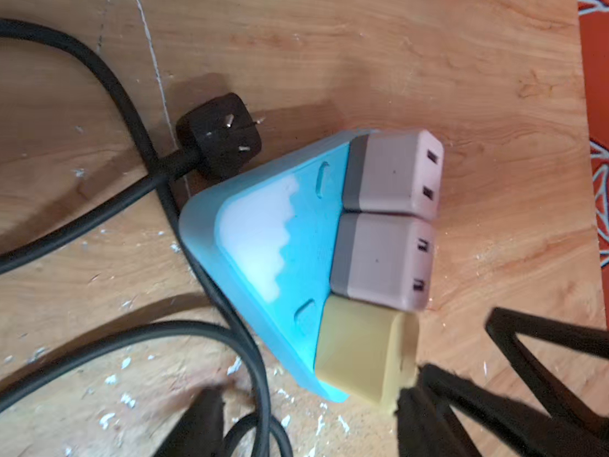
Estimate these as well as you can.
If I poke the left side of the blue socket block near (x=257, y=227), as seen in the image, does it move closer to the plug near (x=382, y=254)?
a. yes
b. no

a

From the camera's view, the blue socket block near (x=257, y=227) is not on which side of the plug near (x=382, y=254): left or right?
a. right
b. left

a

